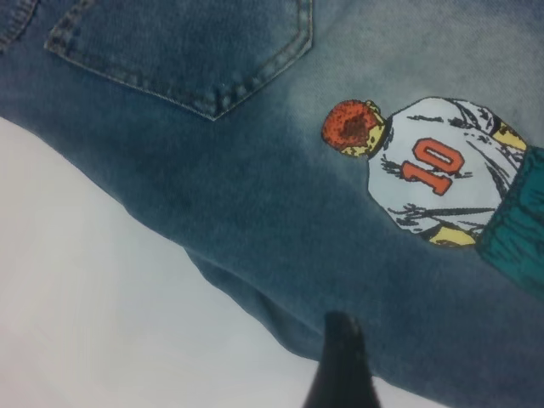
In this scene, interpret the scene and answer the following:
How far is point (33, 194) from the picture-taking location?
336 mm

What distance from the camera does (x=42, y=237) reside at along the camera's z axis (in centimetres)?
33.3

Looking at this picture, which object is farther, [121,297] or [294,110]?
[121,297]

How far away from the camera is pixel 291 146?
0.810 ft

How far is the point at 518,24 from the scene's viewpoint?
0.725 feet

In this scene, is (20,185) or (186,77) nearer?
(186,77)

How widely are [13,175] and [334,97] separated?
22.1cm

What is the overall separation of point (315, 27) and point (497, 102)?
0.090 m

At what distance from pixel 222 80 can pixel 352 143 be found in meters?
0.076

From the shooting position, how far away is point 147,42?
279mm

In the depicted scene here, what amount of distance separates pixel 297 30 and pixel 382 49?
4.3cm

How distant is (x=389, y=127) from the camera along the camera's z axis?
9.05 inches

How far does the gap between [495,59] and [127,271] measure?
0.227 m

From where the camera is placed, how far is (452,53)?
227 mm

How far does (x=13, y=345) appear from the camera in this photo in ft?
1.082

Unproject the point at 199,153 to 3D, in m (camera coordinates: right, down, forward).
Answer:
(-0.035, -0.028, 0.264)

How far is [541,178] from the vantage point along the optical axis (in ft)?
0.681

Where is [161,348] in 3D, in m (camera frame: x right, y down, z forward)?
(-0.062, 0.082, 0.304)

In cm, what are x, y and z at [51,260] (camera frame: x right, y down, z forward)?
(-13.6, 3.3, 32.8)

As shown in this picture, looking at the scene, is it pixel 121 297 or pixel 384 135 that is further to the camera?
pixel 121 297

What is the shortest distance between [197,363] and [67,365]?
3.38 inches
